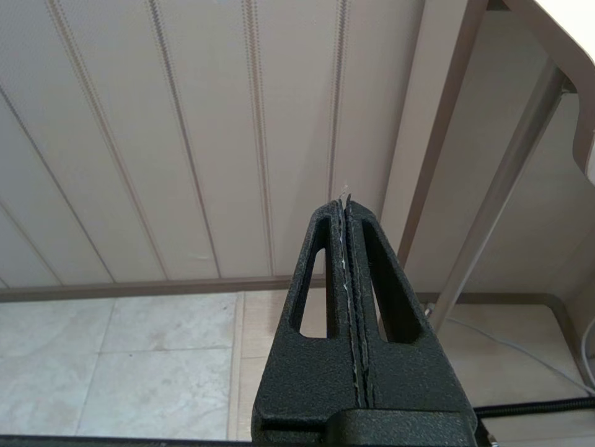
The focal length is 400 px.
Depth estimate for the surface at (170, 358), please. Tell me briefly. I'd say 80 centimeters.
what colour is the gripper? Black
Distance of the metal table leg located at (504, 187) from the lens? Tell me briefly. Roughly 35 centimeters.
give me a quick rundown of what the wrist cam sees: A closed gripper points towards a pale panelled wall with vertical stripes. Below the wall is a floor with light marbled tiles on the left and a beige surface on the right. Part of a table and its slanted support show on the right, with some cables near the floor.
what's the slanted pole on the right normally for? It normally holds up a table or desk top.
